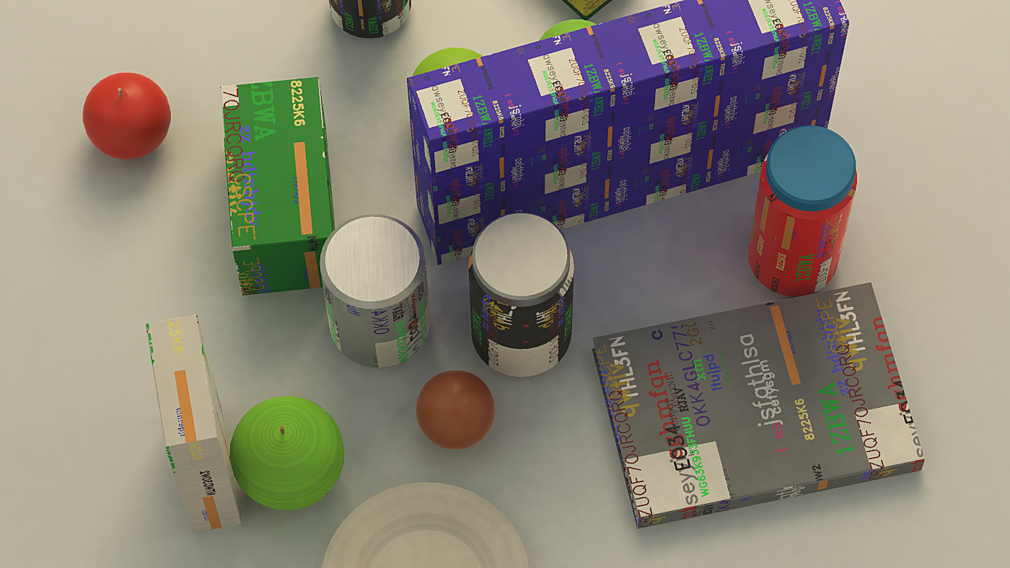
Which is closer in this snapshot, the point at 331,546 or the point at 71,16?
the point at 331,546

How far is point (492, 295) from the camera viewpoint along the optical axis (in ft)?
6.15

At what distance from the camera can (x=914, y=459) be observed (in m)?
1.93

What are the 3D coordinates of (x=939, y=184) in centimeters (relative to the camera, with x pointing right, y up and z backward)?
(32.7, 7.5, -204.9)

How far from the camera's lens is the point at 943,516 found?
6.350ft

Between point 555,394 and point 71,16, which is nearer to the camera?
point 555,394

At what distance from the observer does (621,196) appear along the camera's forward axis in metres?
2.02

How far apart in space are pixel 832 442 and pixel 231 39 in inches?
22.21

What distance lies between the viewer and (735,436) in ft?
6.37

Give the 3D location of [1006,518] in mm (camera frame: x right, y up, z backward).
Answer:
(356, -167, -1934)

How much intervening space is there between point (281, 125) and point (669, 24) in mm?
300

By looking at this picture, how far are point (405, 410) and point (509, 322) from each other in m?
0.13

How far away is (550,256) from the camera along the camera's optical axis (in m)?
1.88

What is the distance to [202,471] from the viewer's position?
183.5 cm

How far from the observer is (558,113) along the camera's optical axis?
1.87 meters

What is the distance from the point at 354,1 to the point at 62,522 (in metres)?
0.45
